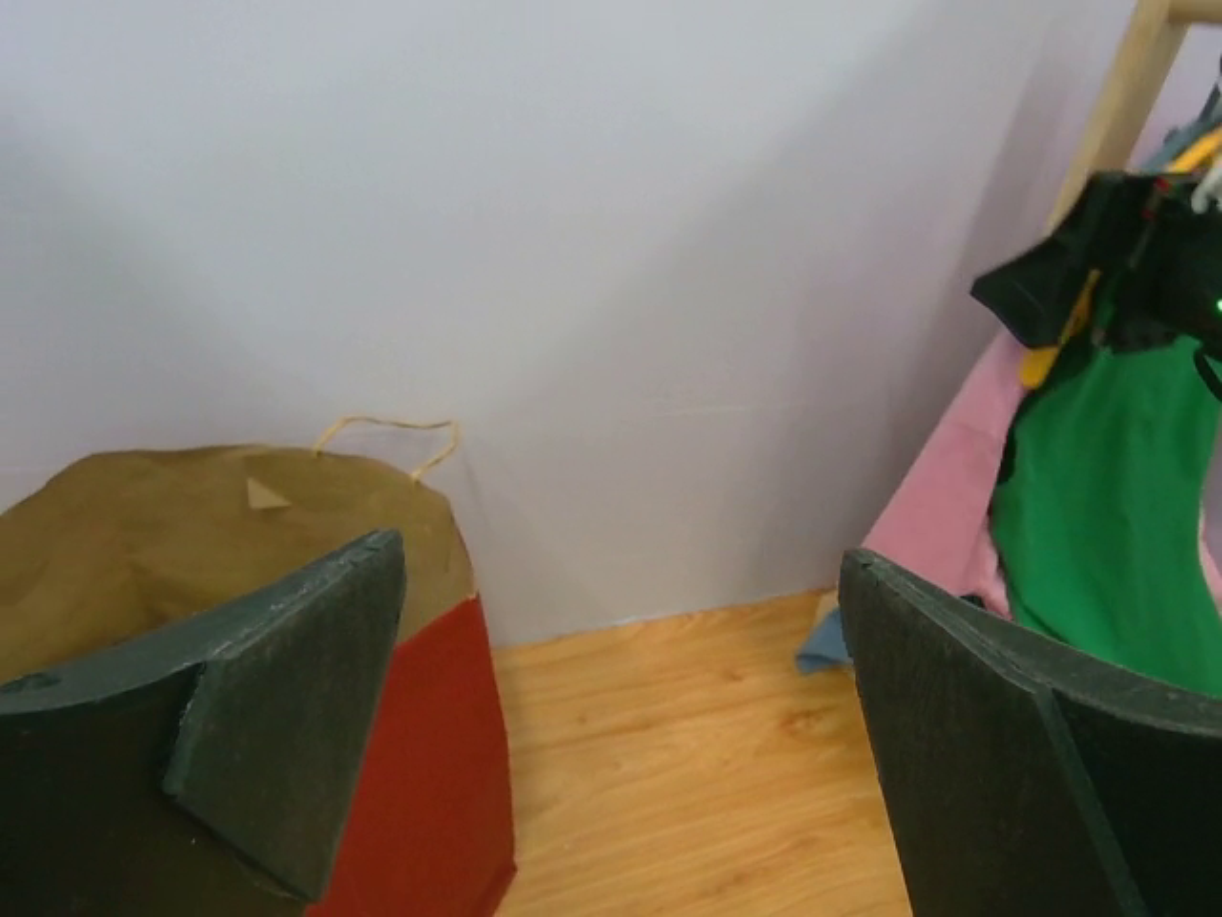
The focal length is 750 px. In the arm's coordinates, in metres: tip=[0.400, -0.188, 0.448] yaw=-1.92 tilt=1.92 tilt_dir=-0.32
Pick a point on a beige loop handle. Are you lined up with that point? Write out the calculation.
Beige loop handle: pixel (354, 419)
Spot straight below the gripper: below the picture
Gap right in the picture ≈ -0.180 m
Gap up in the picture ≈ 0.344 m
Picture right, in the arm's axes = (cos(yaw), sin(yaw)) = (cos(-1.92), sin(-1.92)) = (-0.342, -0.940)
Picture up, in the arm's axes = (-sin(yaw), cos(yaw)) = (0.940, -0.342)
Move = gap right × picture right + gap up × picture up = -0.180 × (-0.342, -0.940) + 0.344 × (0.940, -0.342) = (0.385, 0.052) m
New position = tip + move = (0.400, -0.188) + (0.385, 0.052) = (0.785, -0.136) m
Distance to move = √(0.385² + 0.052²) = 0.388 m
Lined up (within 0.02 m)? 0.388 ≥ 0.02, so no
